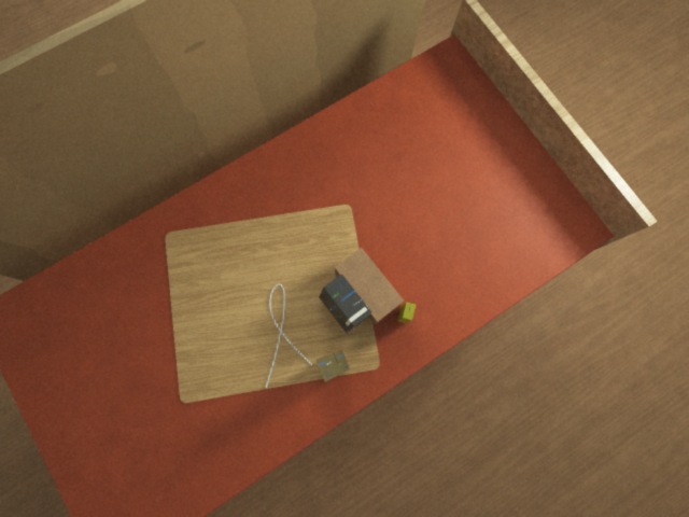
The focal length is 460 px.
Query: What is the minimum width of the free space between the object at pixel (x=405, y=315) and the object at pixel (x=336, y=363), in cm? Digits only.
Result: 12.8
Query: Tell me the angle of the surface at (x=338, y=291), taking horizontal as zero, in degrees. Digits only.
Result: 11
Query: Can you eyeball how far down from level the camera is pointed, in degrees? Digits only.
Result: 77
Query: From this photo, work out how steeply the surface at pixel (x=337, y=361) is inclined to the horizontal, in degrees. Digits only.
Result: 69
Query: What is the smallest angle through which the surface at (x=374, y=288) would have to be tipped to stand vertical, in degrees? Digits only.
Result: 90
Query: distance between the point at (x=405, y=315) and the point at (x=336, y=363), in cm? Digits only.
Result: 16.0
